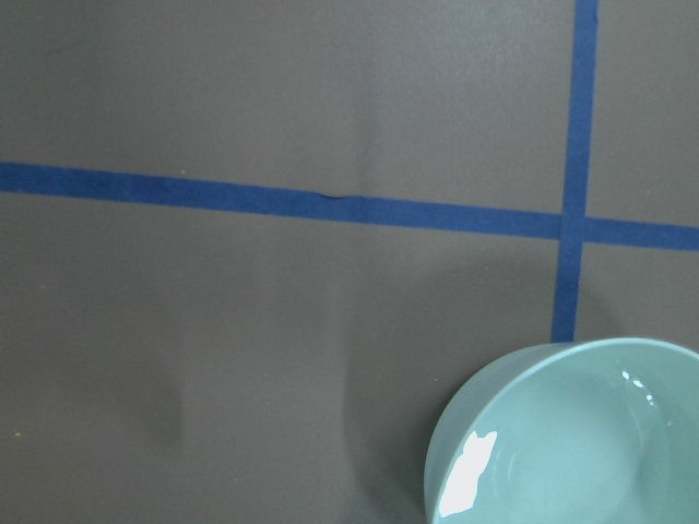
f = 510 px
**I need to know: is pixel (439, 314) over 130 mm from the camera?**
yes

**Estimate how far from the lens pixel (628, 165) is. (Unit: mm)**
202 mm.

**how far is pixel (676, 443) from pixel (439, 314) in real life
(Unit: mm)**
That's roughly 103 mm.

**What's the camera depth reading for pixel (233, 386)? (Unit: mm)**
It's about 185 mm away.

**From pixel (243, 123), how far is pixel (628, 165)? (Unit: mm)**
I'd say 151 mm.

